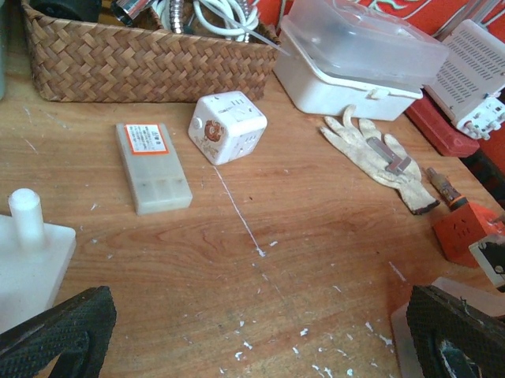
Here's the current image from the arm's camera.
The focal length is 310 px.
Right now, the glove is 0.423 m from the gripper tips.
